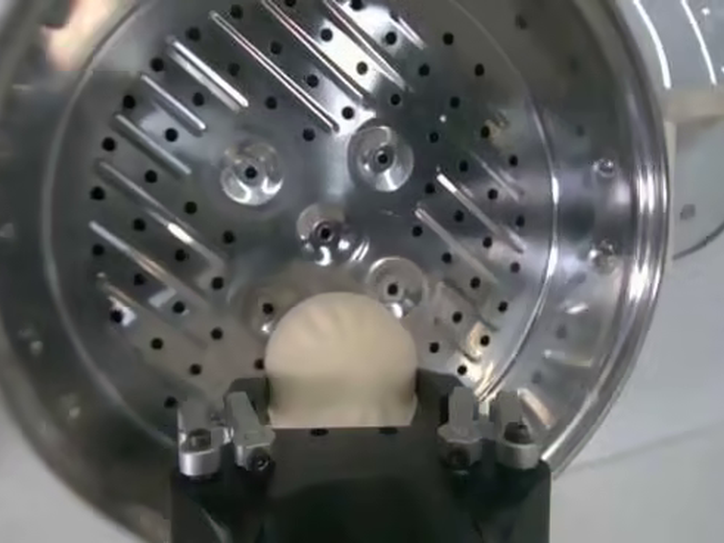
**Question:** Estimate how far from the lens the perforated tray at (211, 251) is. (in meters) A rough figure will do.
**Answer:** 0.25 meters.

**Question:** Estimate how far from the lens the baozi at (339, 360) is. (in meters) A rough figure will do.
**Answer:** 0.22 meters.

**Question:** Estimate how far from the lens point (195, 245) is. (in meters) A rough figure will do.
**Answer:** 0.25 meters.

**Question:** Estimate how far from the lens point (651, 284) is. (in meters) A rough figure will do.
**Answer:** 0.24 meters.

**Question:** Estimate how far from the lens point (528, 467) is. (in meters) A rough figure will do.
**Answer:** 0.15 meters.

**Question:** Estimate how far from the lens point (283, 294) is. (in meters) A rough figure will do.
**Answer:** 0.26 meters.

